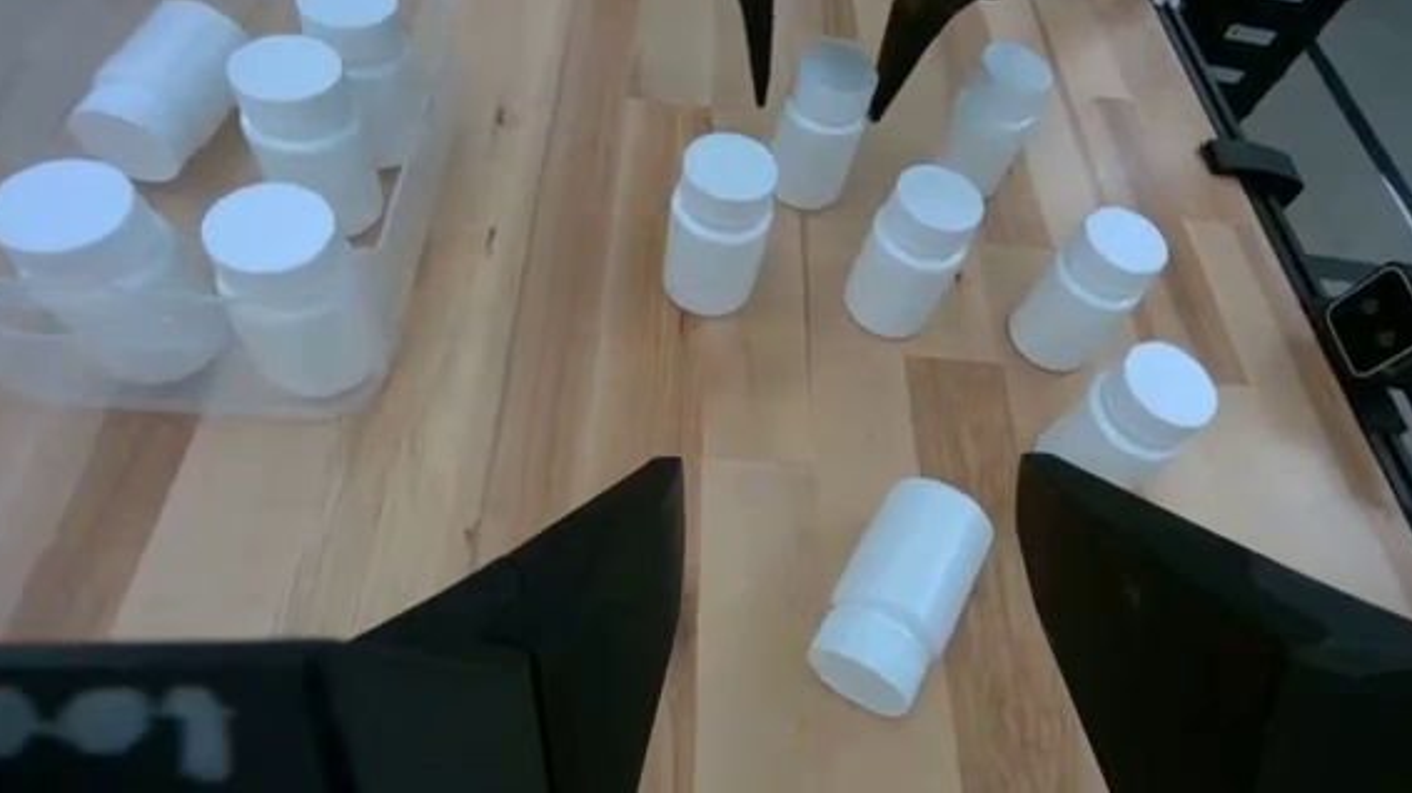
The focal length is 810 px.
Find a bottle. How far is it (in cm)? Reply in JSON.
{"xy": [926, 218], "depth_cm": 30.6}
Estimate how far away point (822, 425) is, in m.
0.327
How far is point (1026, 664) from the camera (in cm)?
28.8
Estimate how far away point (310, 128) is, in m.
0.282
